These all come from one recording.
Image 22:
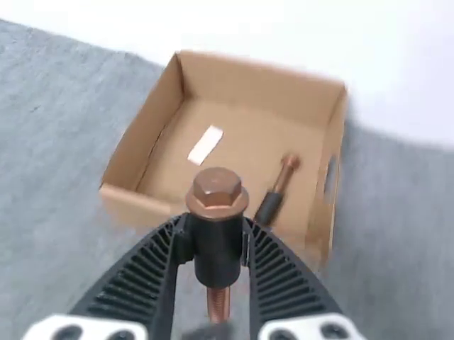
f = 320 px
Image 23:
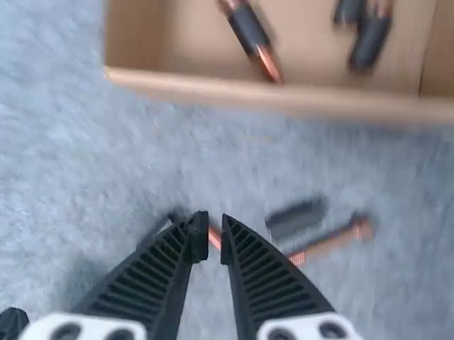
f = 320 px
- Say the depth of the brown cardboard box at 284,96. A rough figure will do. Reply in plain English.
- The brown cardboard box at 284,96 sits about 6 inches away.
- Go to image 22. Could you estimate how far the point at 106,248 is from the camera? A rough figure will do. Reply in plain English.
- Somewhere near 12 inches.
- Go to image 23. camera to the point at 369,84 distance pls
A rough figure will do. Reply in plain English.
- Maybe 8 inches.
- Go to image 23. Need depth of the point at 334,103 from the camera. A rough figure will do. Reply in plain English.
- 6 inches, roughly.
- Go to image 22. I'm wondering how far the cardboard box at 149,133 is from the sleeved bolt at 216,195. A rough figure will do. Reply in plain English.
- About 10 inches.
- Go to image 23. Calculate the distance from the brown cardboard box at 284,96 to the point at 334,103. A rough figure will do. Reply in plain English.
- My estimate is 1 inch.
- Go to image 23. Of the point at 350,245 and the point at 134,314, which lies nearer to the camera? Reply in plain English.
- Closer: the point at 134,314
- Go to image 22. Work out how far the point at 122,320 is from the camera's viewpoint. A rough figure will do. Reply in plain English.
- 3 inches.
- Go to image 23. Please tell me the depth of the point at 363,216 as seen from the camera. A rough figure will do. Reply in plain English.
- That's 9 inches.
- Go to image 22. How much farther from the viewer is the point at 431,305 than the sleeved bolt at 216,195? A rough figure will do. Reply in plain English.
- Close to 7 inches.
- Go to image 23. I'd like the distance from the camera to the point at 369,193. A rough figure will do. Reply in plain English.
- Depth: 9 inches.
